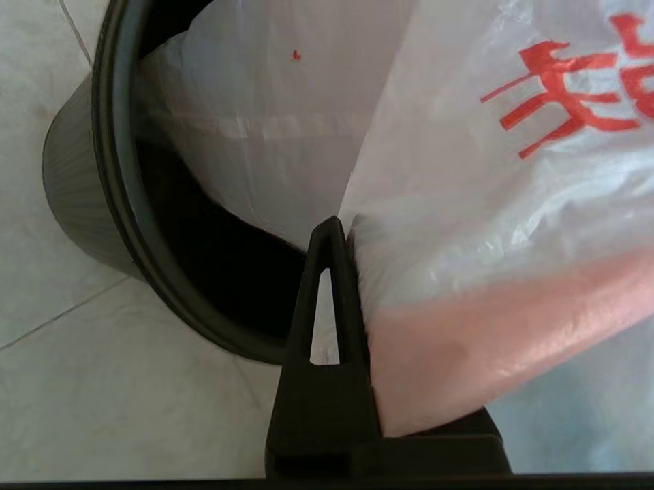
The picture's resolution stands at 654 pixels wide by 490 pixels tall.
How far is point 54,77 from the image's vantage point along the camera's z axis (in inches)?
14.73

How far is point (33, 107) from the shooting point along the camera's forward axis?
1.193ft

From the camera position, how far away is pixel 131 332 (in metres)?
0.42

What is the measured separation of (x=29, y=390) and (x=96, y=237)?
0.546ft

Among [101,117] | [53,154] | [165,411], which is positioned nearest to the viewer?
[101,117]

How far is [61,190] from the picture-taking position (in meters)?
0.33

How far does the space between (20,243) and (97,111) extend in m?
0.27

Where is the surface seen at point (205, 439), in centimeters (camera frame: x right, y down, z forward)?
(-13.8, 22.0, 49.0)

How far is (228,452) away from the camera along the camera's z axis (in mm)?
513

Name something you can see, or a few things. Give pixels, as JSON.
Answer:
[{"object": "bin", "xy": [103, 205]}]

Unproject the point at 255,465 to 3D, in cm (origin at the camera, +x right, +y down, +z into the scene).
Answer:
(-8.9, 27.3, 53.8)

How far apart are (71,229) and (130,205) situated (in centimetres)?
23.3

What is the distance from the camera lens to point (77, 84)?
386 millimetres

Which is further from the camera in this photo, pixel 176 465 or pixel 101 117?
pixel 176 465

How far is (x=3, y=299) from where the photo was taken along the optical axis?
353mm

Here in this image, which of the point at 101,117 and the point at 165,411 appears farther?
the point at 165,411

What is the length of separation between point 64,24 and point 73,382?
0.32m

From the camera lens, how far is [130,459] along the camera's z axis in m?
0.43
